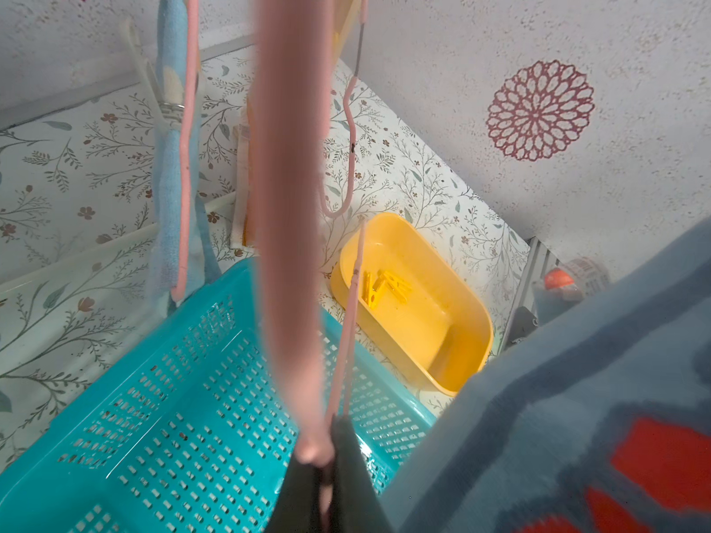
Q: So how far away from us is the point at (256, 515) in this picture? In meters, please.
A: 0.293 meters
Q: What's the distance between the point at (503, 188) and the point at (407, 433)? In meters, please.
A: 0.592 meters
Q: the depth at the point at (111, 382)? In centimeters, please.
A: 22.0 centimeters
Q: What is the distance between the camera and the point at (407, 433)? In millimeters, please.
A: 331 millimeters
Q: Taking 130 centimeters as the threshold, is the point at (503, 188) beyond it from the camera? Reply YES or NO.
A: NO
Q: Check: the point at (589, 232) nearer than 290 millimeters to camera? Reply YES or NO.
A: NO
